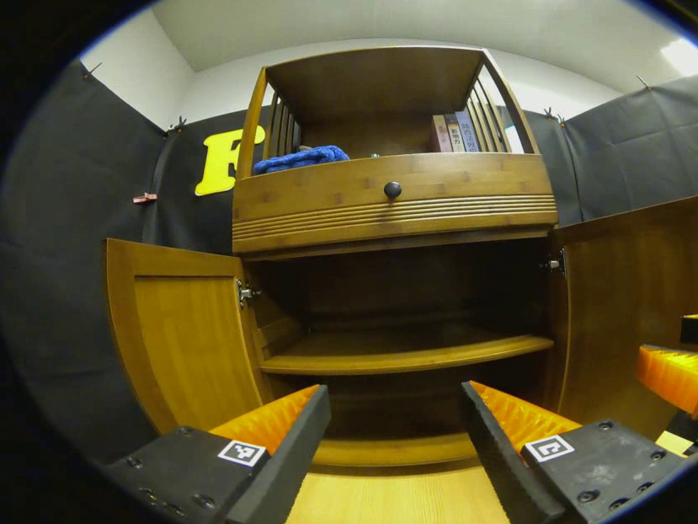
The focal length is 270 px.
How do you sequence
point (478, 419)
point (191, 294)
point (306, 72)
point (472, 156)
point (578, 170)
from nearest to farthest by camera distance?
point (478, 419) → point (191, 294) → point (472, 156) → point (306, 72) → point (578, 170)

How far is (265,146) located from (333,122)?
1.222ft

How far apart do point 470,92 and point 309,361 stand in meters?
0.912

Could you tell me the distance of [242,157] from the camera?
48.1 centimetres

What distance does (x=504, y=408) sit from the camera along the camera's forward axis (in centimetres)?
9.3

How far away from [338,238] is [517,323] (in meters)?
0.427

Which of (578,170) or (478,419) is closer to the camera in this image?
(478,419)

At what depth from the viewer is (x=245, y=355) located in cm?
40.2

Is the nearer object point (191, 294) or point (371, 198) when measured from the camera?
point (191, 294)

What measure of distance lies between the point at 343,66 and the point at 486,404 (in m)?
0.810

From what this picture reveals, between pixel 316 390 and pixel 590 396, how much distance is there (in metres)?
0.391

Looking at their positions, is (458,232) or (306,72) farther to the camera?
(306,72)

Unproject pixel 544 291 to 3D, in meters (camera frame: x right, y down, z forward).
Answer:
(0.341, 0.059, 0.382)

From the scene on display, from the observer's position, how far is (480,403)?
0.104m

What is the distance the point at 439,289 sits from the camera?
0.742m

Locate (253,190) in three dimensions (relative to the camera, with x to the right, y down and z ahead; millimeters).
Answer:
(-174, -141, 444)

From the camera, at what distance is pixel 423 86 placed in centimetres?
62.3

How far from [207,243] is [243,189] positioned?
566 millimetres

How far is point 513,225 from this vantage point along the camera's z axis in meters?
0.358

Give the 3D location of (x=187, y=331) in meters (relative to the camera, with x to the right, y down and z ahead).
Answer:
(-0.195, 0.091, 0.268)

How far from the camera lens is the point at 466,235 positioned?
1.250 feet

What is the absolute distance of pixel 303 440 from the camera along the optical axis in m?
0.094

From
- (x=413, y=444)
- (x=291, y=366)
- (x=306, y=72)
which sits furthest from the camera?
(x=306, y=72)
